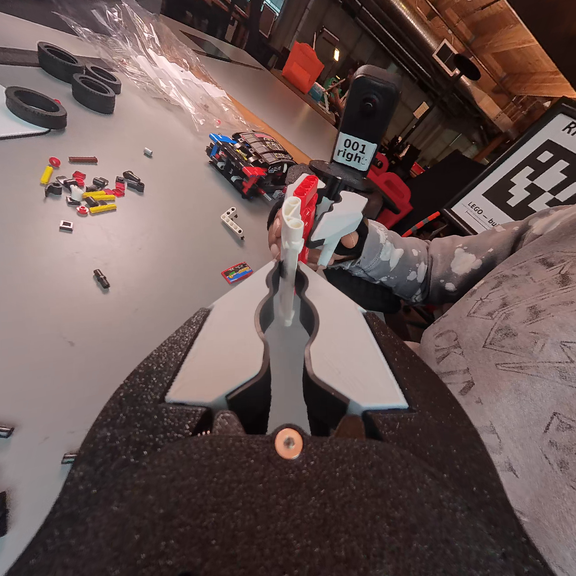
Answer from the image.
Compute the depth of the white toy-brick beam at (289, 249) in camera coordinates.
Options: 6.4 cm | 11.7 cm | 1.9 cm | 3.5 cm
11.7 cm
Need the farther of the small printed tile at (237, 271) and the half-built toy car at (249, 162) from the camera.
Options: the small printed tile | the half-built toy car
the half-built toy car
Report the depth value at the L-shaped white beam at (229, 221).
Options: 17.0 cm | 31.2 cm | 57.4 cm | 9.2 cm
31.2 cm
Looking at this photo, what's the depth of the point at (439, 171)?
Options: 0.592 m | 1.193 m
1.193 m
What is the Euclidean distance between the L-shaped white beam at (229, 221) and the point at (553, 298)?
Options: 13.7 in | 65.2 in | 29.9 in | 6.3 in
13.7 in
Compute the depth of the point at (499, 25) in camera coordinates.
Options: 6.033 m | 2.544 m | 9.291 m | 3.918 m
3.918 m
